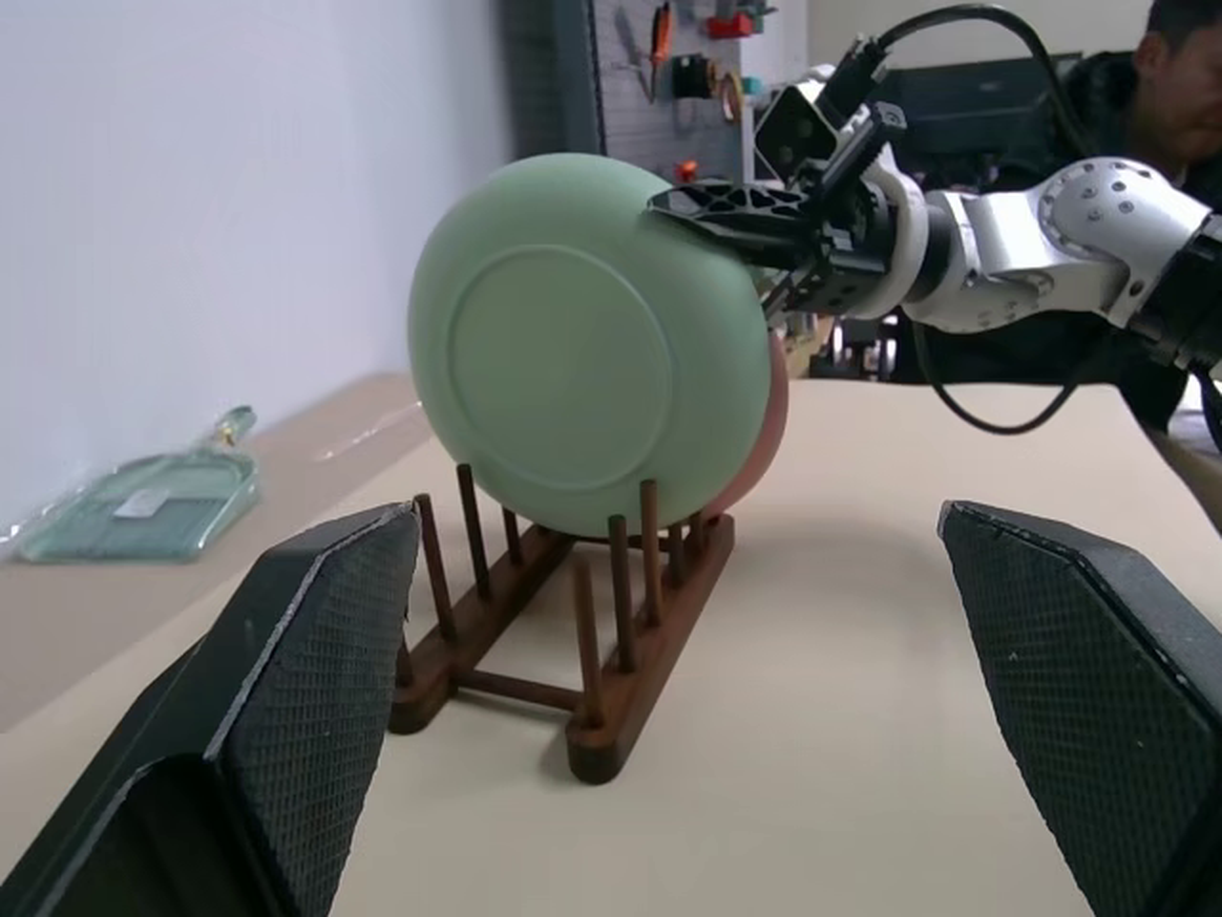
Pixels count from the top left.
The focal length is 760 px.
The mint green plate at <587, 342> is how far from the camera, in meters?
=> 0.330 meters
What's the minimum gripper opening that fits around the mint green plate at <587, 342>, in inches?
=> 6.9 inches
